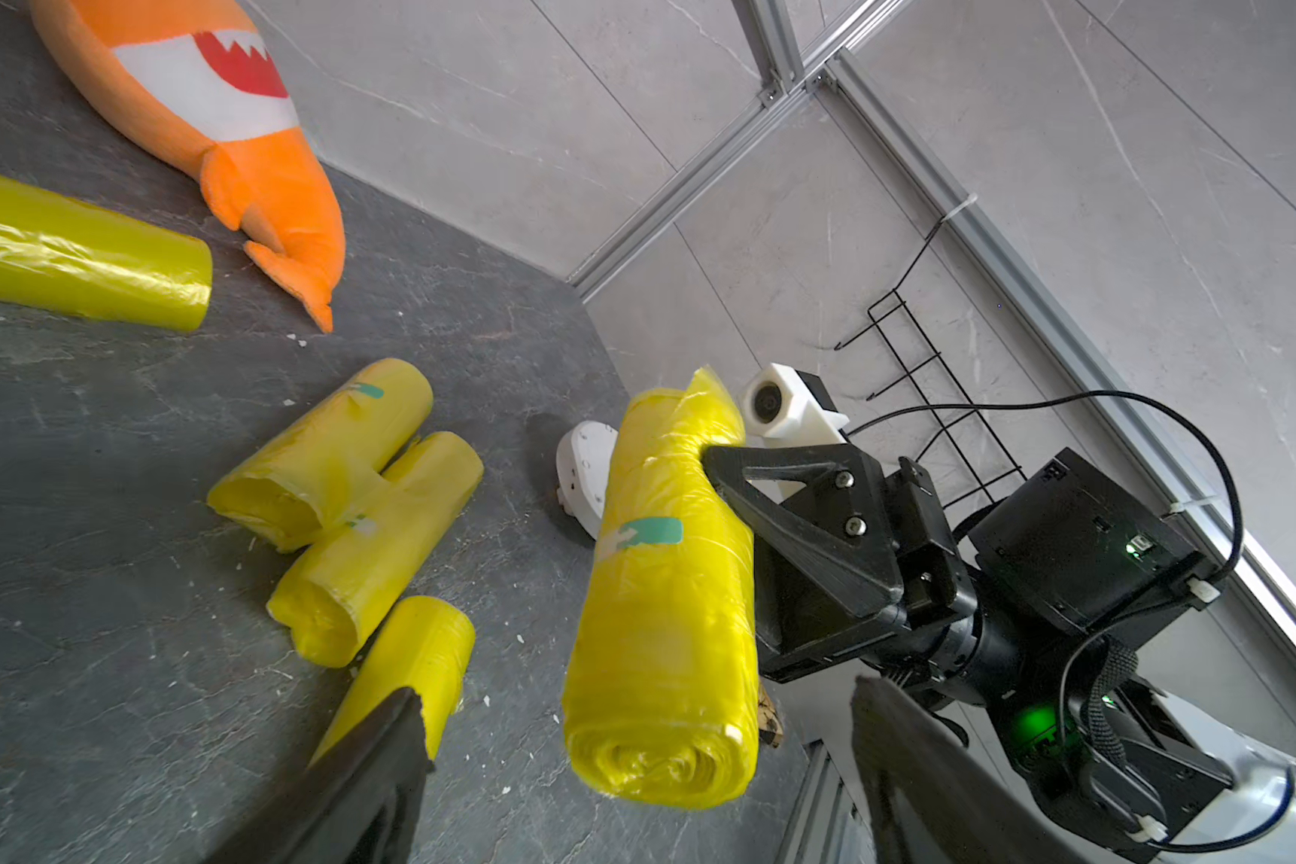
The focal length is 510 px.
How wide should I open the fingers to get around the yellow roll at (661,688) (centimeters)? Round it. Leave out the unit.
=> 5
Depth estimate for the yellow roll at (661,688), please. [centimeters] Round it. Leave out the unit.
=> 12
